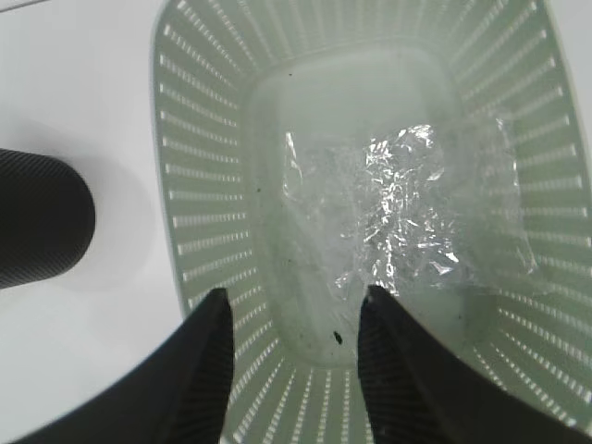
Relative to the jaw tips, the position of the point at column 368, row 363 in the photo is lower.
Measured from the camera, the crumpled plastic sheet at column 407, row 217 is 25 cm away.
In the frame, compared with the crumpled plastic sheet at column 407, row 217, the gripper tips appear lower.
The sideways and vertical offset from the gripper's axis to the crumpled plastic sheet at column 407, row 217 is 6 cm right and 4 cm down.
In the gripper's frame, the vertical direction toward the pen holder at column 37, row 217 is down.
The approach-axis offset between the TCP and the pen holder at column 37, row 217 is 11 cm.
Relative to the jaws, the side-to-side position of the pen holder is 13 cm left.
